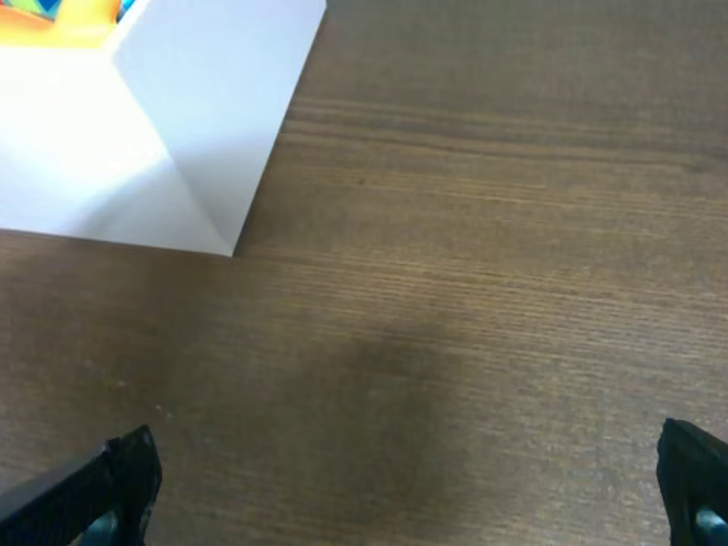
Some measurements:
Prompt: Does reaching the yellow toy mean moving the hand left or right?
[A] left
[B] right
Response: A

Prompt: Is the yellow toy still farther away than 0.34 metres along the line the tool tip is pointing?
[A] Yes
[B] No
Response: B

Prompt: Based on the wrist camera, what up or down move of the end effector aligns it with the yellow toy?
[A] 0.081 metres down
[B] 0.081 metres up
Response: B

